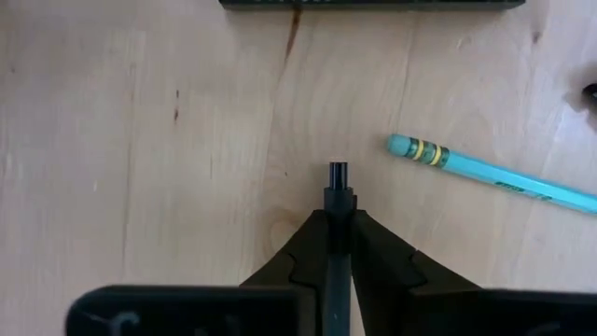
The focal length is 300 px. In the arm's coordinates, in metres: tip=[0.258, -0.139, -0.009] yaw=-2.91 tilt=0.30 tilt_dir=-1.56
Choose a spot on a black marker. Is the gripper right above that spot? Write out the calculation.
Black marker: pixel (338, 183)
Going straight down, the gripper lands at: (328, 222)
Error right in the picture ~ 0.002 m
Error up in the picture ~ 0.016 m
Picture right, in the arm's axes = (cos(yaw), sin(yaw)) = (cos(-2.91), sin(-2.91)) = (-0.973, -0.230)
Picture up, in the arm's axes = (-sin(yaw), cos(yaw)) = (0.230, -0.973)
Move = error right * picture right + error up * picture up = 0.002 * (-0.973, -0.230) + 0.016 * (0.230, -0.973) = (0.002, -0.016) m
Goal = tip + move = (0.258, -0.139) + (0.002, -0.016) = (0.260, -0.155) m
Length of the move = sqrt(0.002**2 + (-0.016)**2) = 0.016 m
Lined up (within 0.02 m)? 0.016 < 0.02, so yes
